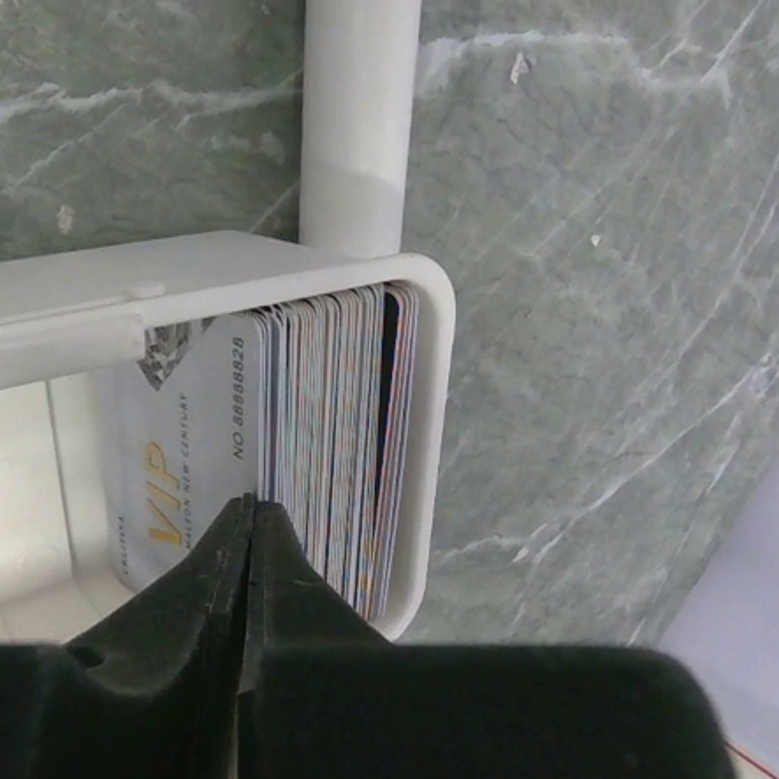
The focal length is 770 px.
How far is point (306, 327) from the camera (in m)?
0.142
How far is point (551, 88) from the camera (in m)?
0.231
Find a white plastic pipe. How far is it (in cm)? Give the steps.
Pixel: (349, 97)
Edges: (302, 125), (409, 129)
Size in pixels = √((409 - 302)² + (129 - 125)²) = 107 px
Real size ≈ 2.5 cm
Depth = focal length × real size / size in pixels = 770 × 2.5 / 107 = 18.0 cm
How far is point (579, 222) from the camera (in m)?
0.263
